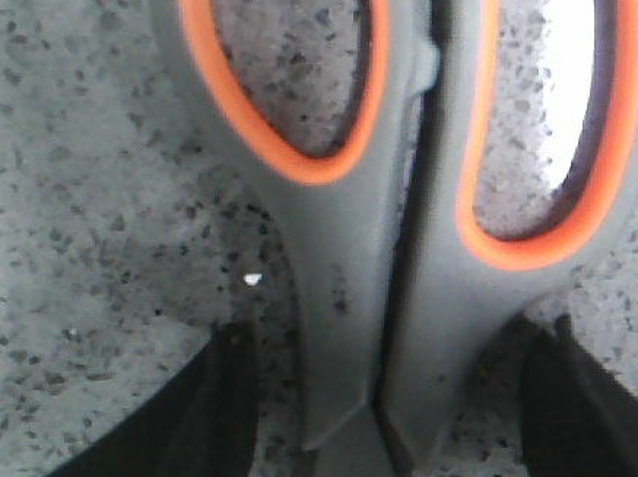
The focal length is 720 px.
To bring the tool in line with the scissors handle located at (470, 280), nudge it right.
